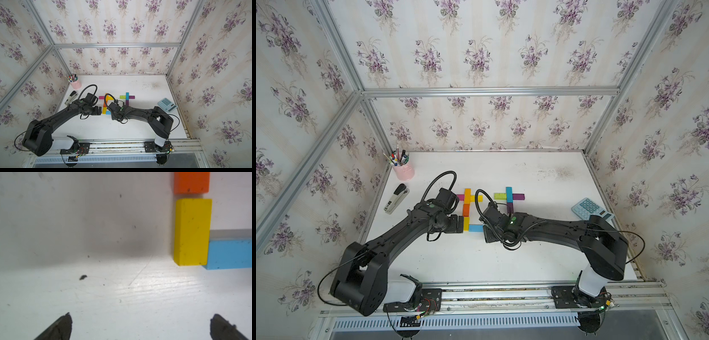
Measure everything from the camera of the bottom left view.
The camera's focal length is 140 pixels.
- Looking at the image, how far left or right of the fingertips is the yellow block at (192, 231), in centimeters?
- 4.9 cm right to line up with the yellow block at (192, 231).
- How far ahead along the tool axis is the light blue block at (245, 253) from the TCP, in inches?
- That'd be 2.5 in.
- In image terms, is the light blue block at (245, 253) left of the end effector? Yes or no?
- no
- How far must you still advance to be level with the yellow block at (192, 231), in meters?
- Approx. 0.062 m.
